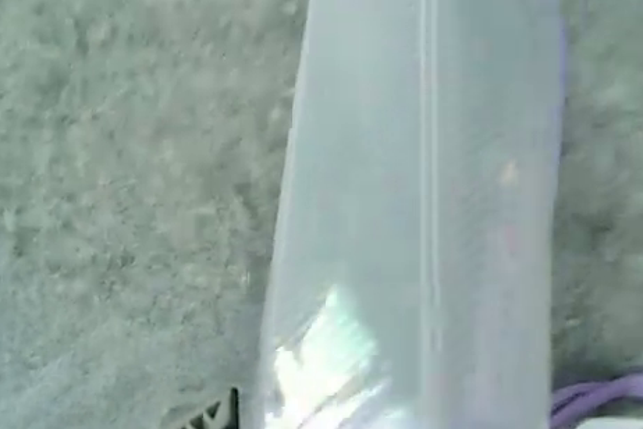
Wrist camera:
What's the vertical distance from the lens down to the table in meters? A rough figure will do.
0.23 m
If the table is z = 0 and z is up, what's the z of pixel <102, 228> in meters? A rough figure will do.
0.00 m
